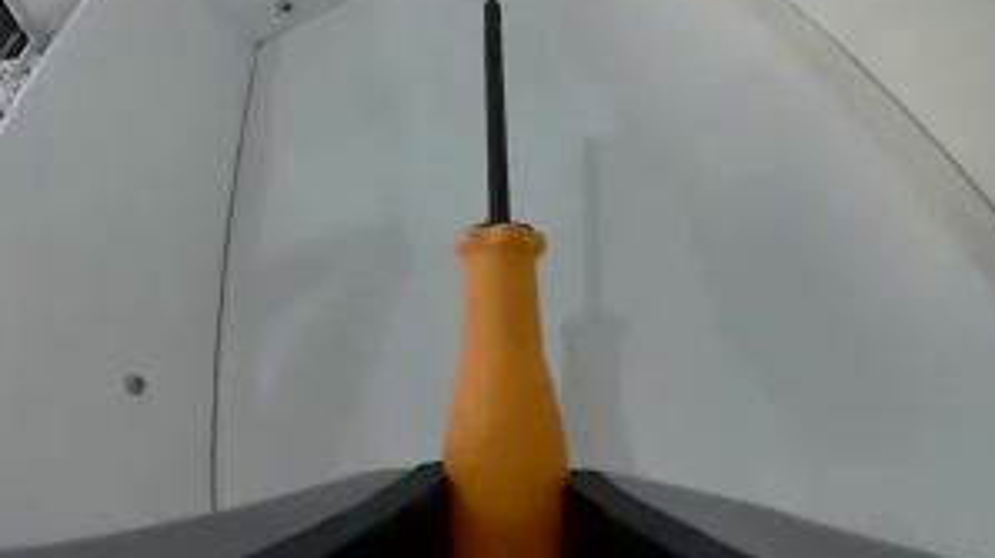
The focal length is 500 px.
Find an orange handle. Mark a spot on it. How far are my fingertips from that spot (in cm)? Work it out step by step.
Where the fingertips would meet: at (473, 465), depth ≈ 10.7 cm
Orange handle: at (502, 459), depth ≈ 9.8 cm
Forward = object depth − fingertip depth = 9.8 − 10.7 = -0.9 cm
Right of the fingertips ≈ 0.6 cm
Down from the fingertips ≈ -0.5 cm
Straight-line distance = √(forward² + right² + down²) = √((-0.9)² + 0.6² + (-0.5)²) = 1.2 cm
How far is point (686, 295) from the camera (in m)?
0.146
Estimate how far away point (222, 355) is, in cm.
18.5
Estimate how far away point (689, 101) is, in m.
0.185
